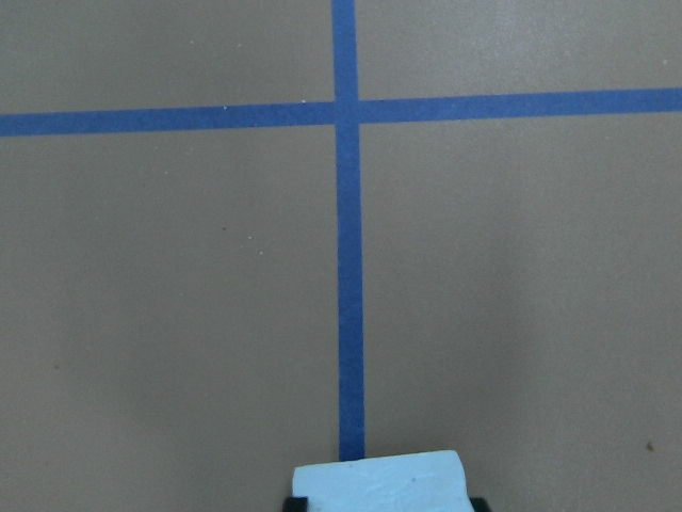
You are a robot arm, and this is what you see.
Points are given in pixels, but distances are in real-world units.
Input: What's the as-the-crow-flies distance from pixel [632, 399] to pixel [319, 98]? Answer in a sentence.
Output: The estimated distance from pixel [319, 98] to pixel [632, 399] is 6.8 inches.
Input: Can you tell how far pixel [52, 271] is from the camera? Answer in a sentence.
Output: Seen from the camera, pixel [52, 271] lies at a depth of 8.1 inches.
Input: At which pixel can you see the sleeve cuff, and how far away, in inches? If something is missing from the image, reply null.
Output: null
Input: Locate the block with one point. If something is missing from the image, reply null.
Output: [380, 483]
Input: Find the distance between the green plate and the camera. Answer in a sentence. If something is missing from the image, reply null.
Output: null
